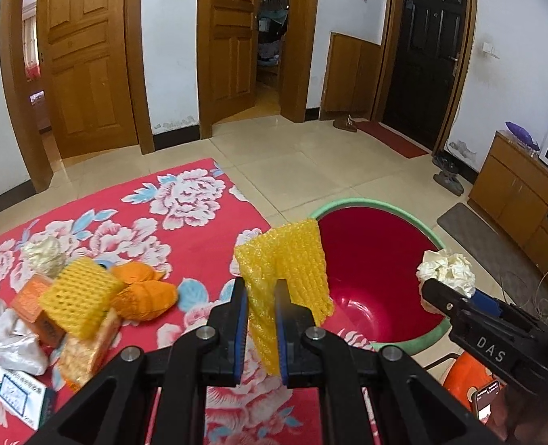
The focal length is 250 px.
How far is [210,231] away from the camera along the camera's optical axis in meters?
0.286

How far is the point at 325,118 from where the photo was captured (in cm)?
225.5

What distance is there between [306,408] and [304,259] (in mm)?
123

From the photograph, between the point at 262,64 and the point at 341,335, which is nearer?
the point at 341,335

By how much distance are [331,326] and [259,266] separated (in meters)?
0.127

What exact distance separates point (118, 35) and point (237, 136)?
121.4cm

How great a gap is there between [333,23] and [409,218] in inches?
83.62

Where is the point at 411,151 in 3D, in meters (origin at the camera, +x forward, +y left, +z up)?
(1.969, -1.270, 0.649)

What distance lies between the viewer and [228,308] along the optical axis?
9.0 cm

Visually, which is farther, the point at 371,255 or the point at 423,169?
the point at 423,169

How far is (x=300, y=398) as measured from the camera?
15.7 centimetres

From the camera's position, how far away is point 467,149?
161.8 cm

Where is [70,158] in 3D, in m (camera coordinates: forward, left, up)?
(1.493, 1.675, 0.531)

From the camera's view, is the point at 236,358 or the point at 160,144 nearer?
the point at 236,358

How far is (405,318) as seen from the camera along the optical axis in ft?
1.259

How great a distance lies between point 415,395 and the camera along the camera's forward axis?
0.048 meters

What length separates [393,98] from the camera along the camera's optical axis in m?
2.250
